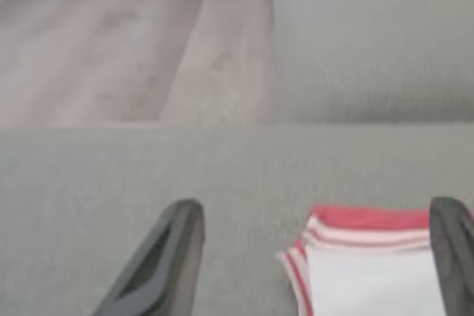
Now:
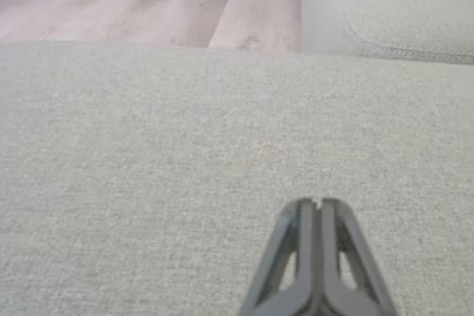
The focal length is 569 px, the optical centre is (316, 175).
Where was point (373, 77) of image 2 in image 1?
[337, 181]
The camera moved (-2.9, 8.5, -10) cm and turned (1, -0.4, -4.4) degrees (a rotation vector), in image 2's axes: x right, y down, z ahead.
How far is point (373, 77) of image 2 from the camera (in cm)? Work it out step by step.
In image 1: (337, 181)
Lens distortion: small
With the camera's turn undone = (337, 181) rotated by (-1, 0.4, 4.4) degrees = (340, 193)
Parallax in y = 193 − 77 = 116 px
Pixels from centre = 193 − 175 = 18 px
Depth = (focal length × move down − pixels from centre × move ahead) / parallax = (569 × 8.5 − 18 × (-10)) / 116 = (4836.5 − (-180)) / 116 = 5016.5 / 116 = 43.2 cm
